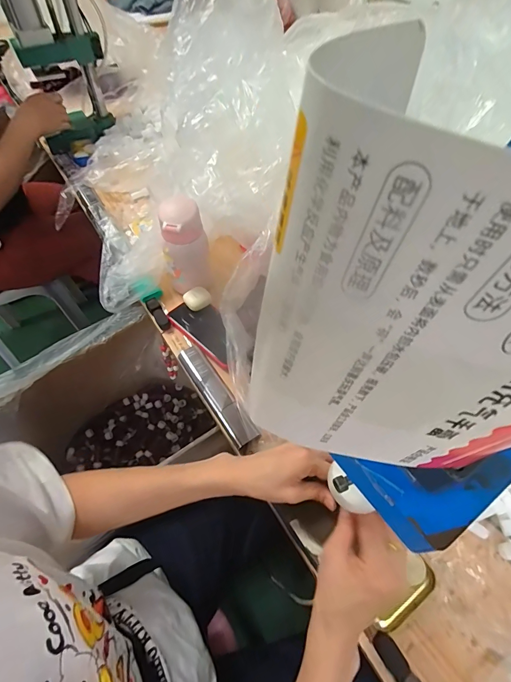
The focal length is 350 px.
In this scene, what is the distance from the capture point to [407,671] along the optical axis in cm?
35.0

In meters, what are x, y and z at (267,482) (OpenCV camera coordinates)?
(0.013, 0.158, 0.383)

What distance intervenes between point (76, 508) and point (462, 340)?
0.43 meters

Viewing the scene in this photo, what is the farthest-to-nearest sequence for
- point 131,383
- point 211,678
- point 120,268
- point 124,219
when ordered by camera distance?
point 131,383 → point 124,219 → point 120,268 → point 211,678

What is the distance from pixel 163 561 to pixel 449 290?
66.5 centimetres

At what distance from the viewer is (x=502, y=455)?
0.625 ft

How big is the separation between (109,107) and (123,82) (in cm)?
8.2

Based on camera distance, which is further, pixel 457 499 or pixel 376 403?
pixel 457 499

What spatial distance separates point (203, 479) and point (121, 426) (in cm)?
63.8

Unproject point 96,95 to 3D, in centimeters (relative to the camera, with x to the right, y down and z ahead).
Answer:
(-41.2, -63.4, 90.7)

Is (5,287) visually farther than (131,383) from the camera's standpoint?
Yes

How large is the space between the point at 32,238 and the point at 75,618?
0.94 meters

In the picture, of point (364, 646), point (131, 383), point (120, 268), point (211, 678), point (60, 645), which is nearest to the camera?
point (60, 645)

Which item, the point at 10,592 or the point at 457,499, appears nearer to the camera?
the point at 457,499

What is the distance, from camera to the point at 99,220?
28.75 inches

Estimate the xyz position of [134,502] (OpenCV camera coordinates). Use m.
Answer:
(-0.139, 0.185, 0.391)

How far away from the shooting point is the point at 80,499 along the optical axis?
38.5 centimetres

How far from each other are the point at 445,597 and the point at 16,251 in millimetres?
1091

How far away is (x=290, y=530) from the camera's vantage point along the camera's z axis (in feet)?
1.36

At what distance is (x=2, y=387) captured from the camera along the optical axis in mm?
643

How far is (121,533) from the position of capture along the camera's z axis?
1.892 feet

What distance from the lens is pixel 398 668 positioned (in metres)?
0.35

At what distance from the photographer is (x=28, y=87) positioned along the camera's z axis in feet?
3.61
